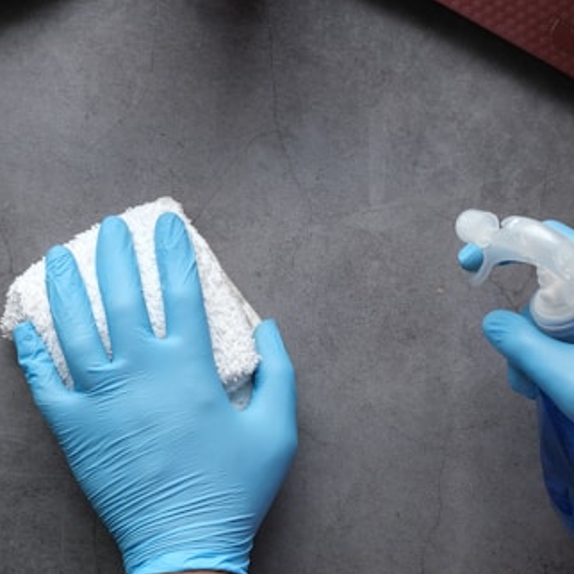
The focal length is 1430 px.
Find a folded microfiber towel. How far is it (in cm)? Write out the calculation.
Pixel: (211, 278)
Edge pixels: (22, 273), (257, 319)
Size in pixels = √((257 − 22)² + (319 − 273)²) = 239 px
True size ≈ 12.0 cm
Distance = focal length × true size ÷ size in pixels = 1430 × 12.0 ÷ 239 = 71.8 cm
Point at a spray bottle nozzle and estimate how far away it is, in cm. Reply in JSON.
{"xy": [542, 257], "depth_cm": 63.3}
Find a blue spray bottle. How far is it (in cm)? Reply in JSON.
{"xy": [565, 451], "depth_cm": 71.8}
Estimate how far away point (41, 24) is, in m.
0.74
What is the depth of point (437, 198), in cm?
73.7
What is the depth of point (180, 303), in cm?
69.9
